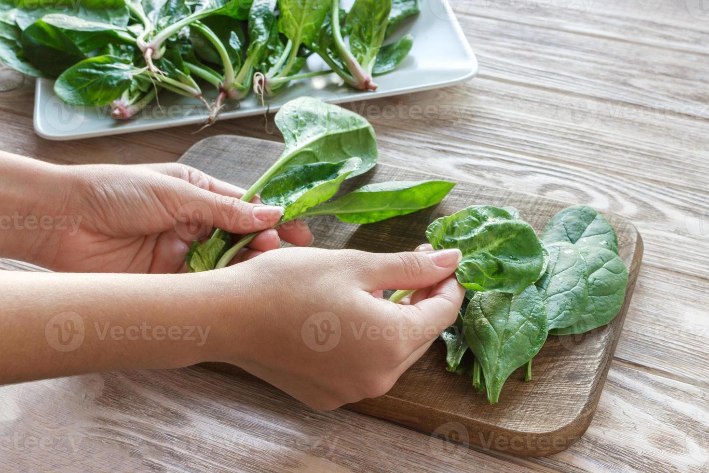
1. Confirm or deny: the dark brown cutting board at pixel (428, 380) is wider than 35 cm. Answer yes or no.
no
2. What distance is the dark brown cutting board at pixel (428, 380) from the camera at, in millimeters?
561 mm
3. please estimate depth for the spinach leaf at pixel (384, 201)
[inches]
24.3 in
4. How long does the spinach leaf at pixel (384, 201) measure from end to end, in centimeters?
10.4 cm
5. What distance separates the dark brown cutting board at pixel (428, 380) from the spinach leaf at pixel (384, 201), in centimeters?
12.6 cm
